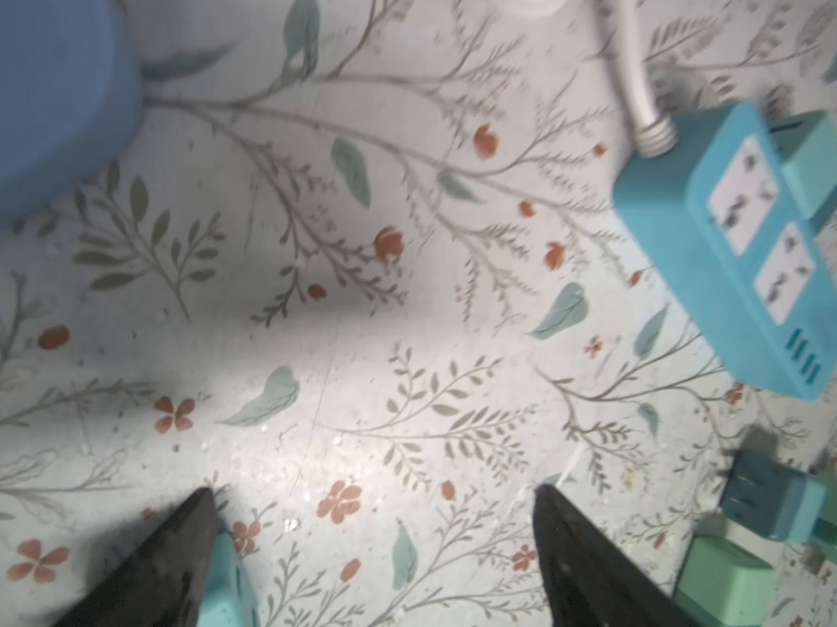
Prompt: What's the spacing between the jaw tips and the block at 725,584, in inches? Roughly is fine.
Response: 10 inches.

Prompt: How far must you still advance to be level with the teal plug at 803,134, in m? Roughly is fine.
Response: 0.12 meters.

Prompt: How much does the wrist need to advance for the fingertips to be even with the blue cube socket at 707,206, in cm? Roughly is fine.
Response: 8 centimeters.

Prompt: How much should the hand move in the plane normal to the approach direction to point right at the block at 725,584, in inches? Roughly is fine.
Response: 8 inches right; 6 inches down.

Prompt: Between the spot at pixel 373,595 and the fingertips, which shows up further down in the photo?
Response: The spot at pixel 373,595.

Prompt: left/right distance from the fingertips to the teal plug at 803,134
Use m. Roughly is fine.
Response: 0.20 meters right.

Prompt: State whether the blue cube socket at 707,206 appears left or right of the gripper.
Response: Right.

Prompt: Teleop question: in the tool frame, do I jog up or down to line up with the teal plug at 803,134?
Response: Up.

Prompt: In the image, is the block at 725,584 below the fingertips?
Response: Yes.

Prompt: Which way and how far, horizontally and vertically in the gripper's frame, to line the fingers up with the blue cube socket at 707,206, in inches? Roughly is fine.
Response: 5 inches right; 2 inches up.

